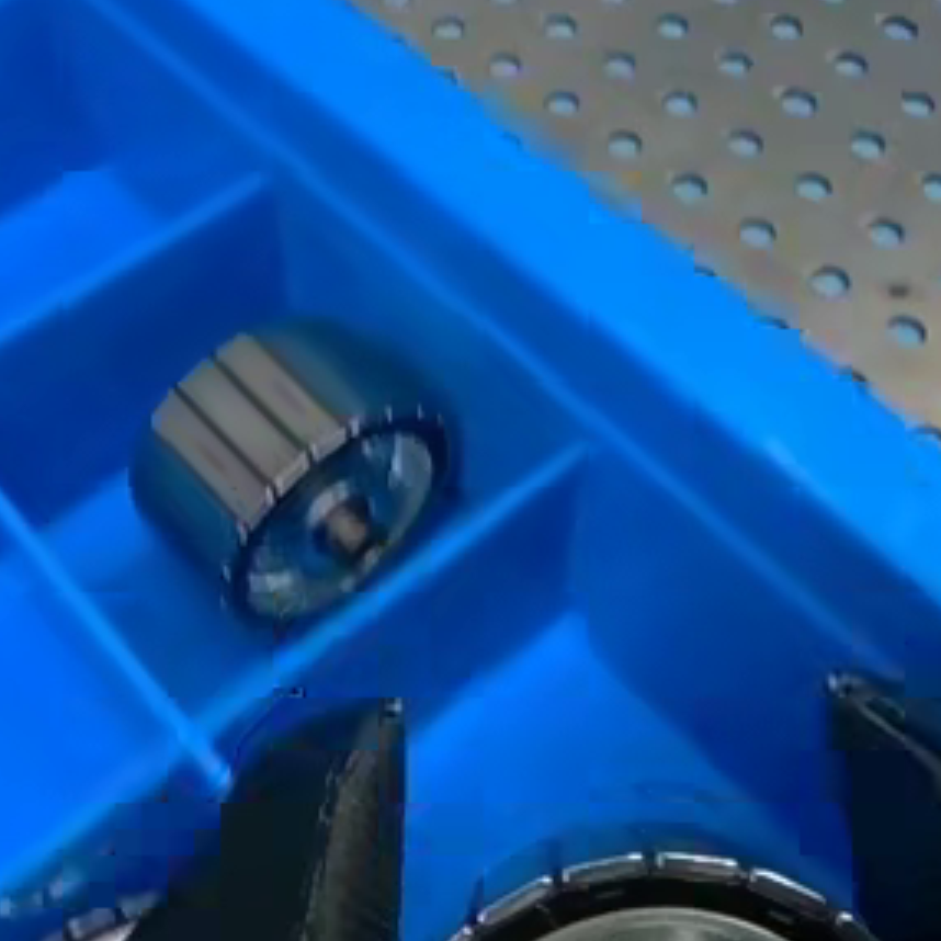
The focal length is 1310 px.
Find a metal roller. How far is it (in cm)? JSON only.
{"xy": [297, 458], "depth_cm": 14.4}
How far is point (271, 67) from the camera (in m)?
0.143
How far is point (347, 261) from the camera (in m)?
0.158
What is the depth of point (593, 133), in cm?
24.7
